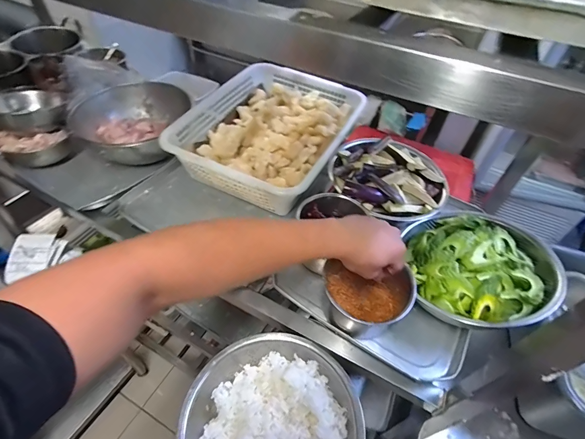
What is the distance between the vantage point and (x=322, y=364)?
1.554 feet

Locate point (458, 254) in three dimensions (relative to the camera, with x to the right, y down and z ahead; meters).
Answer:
(0.281, 0.059, 0.540)

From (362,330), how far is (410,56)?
0.934 metres

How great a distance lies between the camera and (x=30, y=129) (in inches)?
27.57

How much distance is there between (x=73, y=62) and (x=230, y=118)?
426mm

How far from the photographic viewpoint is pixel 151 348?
1415mm

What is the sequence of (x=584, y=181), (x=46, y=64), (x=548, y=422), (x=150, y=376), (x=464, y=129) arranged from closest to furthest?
1. (x=548, y=422)
2. (x=46, y=64)
3. (x=150, y=376)
4. (x=584, y=181)
5. (x=464, y=129)

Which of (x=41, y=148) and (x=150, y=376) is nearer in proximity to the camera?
(x=41, y=148)

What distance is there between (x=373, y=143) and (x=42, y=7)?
1119 mm

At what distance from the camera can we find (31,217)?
1.182 m

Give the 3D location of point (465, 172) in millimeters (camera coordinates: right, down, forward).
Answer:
(853, -233, 1581)

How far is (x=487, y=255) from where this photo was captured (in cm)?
53.0

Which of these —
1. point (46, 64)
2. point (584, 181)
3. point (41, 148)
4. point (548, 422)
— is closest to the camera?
point (548, 422)

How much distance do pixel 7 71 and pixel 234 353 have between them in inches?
39.00

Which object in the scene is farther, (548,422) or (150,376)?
(150,376)

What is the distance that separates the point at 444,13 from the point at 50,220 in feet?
4.743

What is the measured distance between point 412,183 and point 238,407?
52.3 cm

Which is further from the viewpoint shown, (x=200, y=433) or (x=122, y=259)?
(x=200, y=433)

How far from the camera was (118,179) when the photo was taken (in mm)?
751

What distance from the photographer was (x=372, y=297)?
1.873ft

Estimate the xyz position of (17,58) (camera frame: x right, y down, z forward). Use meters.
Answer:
(-0.750, -0.440, 0.874)

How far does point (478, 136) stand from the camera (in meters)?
1.731

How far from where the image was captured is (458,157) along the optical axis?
173.7 cm
